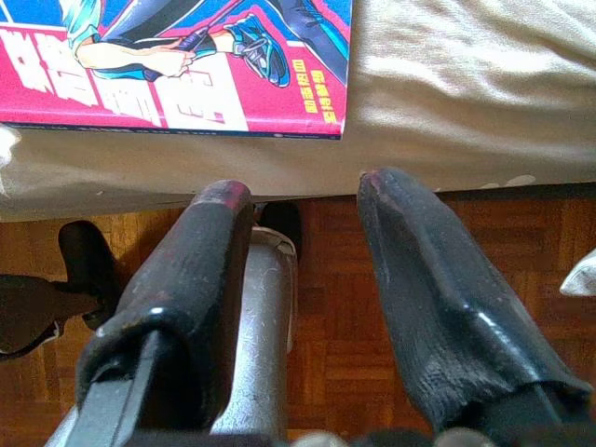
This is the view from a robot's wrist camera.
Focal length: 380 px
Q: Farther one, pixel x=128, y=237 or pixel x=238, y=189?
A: Pixel x=128, y=237, I'd say.
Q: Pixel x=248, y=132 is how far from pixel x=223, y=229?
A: They're about 147 mm apart.
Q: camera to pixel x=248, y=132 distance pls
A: Pixel x=248, y=132 sits about 207 mm away.
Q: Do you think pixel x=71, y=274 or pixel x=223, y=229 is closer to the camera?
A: Pixel x=223, y=229 is closer to the camera.
